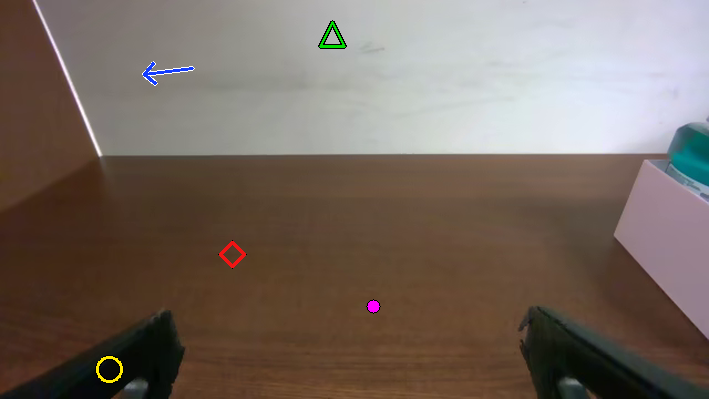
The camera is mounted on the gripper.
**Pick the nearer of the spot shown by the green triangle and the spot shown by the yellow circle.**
The spot shown by the yellow circle is nearer the lens.

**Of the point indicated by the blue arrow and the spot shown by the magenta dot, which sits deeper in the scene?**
The point indicated by the blue arrow is deeper.

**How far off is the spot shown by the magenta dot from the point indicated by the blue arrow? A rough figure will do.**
Roughly 563 mm.

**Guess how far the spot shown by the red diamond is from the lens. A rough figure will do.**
401 mm, roughly.

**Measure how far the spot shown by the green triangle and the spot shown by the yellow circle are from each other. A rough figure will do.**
I'd say 559 mm.

